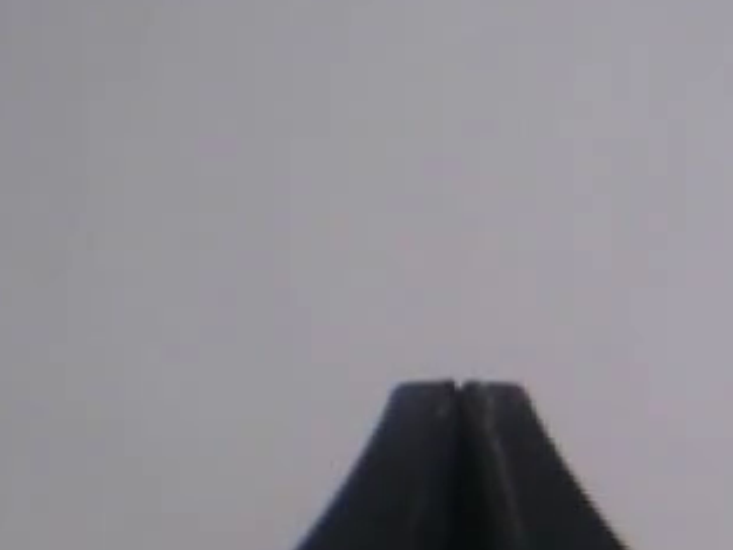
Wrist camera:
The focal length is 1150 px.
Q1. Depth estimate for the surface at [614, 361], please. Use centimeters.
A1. 65.5 cm.

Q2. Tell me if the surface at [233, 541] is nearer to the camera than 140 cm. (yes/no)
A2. Yes.

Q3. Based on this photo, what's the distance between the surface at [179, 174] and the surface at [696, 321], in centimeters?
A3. 30.6 cm.

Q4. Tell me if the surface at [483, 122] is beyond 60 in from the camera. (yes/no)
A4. No.

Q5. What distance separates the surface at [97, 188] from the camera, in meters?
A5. 0.680 m.

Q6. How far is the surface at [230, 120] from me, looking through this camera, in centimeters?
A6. 66.0 cm.

